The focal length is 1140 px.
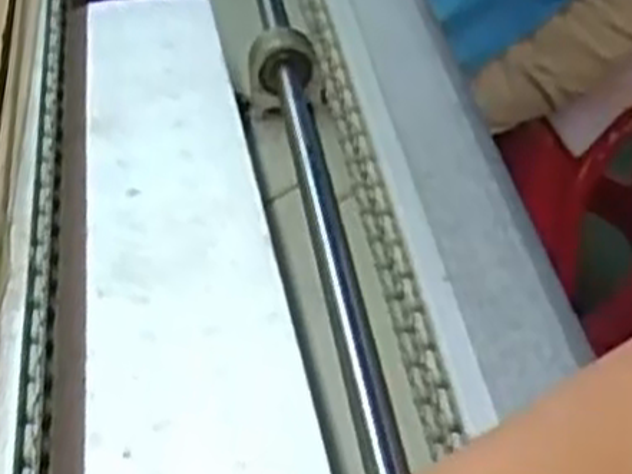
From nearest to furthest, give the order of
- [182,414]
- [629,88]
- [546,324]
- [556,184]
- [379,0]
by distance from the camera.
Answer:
[546,324]
[182,414]
[379,0]
[629,88]
[556,184]

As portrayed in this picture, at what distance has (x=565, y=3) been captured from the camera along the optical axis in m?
0.91

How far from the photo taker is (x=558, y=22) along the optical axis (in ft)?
3.03

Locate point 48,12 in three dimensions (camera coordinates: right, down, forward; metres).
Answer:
(-0.145, -0.122, 0.618)

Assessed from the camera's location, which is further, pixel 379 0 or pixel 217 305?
pixel 379 0

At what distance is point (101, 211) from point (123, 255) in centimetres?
3.7

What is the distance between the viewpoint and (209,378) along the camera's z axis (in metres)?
0.45

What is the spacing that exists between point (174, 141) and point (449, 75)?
15.9 centimetres

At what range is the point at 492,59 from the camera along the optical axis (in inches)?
36.79

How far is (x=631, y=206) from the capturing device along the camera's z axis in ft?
4.75

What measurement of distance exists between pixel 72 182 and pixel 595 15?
0.54 meters

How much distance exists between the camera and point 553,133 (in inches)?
41.11

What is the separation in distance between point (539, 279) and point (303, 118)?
0.32 meters

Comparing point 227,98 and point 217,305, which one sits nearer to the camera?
point 217,305

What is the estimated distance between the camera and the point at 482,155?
0.45 meters

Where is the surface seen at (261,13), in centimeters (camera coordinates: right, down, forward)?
(-3.8, -15.4, 79.1)

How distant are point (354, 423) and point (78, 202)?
175 millimetres

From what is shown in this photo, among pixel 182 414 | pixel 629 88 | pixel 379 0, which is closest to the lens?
pixel 182 414

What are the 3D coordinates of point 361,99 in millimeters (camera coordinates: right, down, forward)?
(20, -61, 507)

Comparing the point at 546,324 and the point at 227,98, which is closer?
the point at 546,324

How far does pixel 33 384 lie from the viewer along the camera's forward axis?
38.9 cm

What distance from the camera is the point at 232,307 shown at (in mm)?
479

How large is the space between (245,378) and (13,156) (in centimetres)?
13.6
